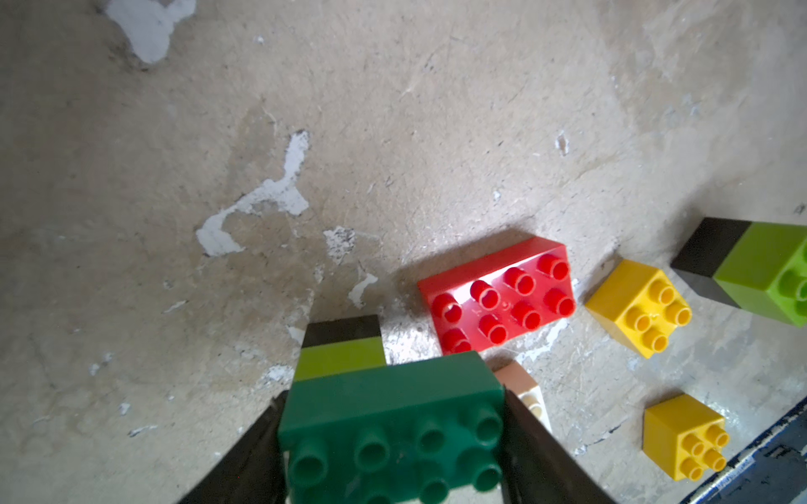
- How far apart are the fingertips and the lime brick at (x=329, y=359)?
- Around 2.9 cm, I'd say.
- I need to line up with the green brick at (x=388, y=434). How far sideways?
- 0.3 cm to the left, more or less.
